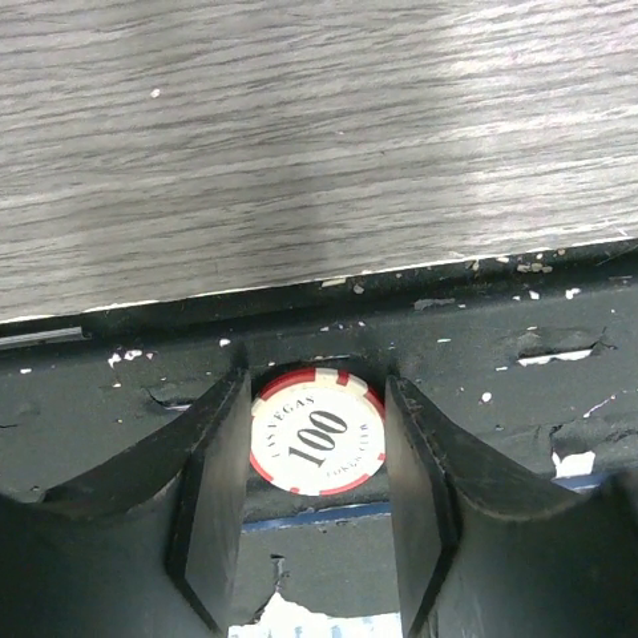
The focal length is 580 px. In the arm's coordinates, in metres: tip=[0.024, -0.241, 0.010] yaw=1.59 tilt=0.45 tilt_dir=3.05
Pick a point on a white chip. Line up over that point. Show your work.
White chip: at (318, 445)
Spot straight below the gripper: (311, 391)
Error right in the image: about 0.002 m
Error up in the image: about -0.013 m
Image right, in the arm's axes = (cos(yaw), sin(yaw)) = (cos(1.59), sin(1.59)) = (-0.019, 1.000)
Image up, in the arm's axes = (-sin(yaw), cos(yaw)) = (-1.000, -0.019)
Move = error right * image right + error up * image up = 0.002 * (-0.019, 1.000) + (-0.013) * (-1.000, -0.019) = (0.013, 0.002) m
New position = tip + move = (0.024, -0.241) + (0.013, 0.002) = (0.037, -0.239) m
Distance to move = sqrt(0.013^2 + 0.002^2) = 0.013 m
Lined up to begin with (within 0.02 m)? 0.013 < 0.02, so yes
